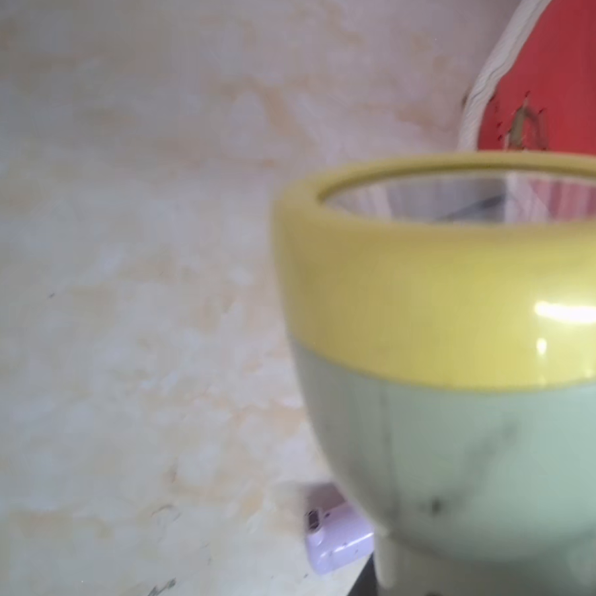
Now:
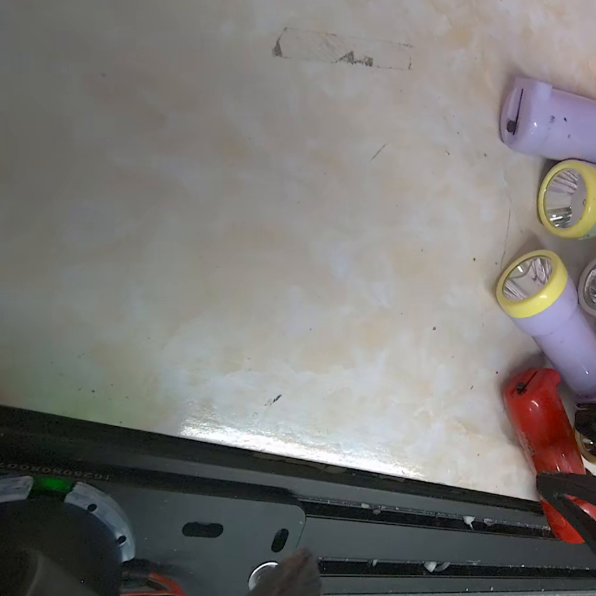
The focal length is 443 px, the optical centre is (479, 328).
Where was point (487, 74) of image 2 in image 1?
[288, 512]
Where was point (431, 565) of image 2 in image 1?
out of view
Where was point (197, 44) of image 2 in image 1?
out of view
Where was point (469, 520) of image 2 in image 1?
out of view
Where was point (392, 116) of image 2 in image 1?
out of view
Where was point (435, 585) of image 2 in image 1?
out of view
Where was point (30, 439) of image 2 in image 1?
moved
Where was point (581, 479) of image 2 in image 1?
out of view
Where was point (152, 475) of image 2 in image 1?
moved
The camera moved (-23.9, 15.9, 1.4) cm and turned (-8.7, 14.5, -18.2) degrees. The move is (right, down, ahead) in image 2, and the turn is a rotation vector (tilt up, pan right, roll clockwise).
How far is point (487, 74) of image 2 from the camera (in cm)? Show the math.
Match in image 1: (288, 512)
Lens distortion: small, but non-square pixels can throw off triangulation
Depth ≈ 26.4 cm
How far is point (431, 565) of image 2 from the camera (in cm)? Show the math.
Match in image 1: out of view, so can't triangulate
Depth ≈ 28.9 cm
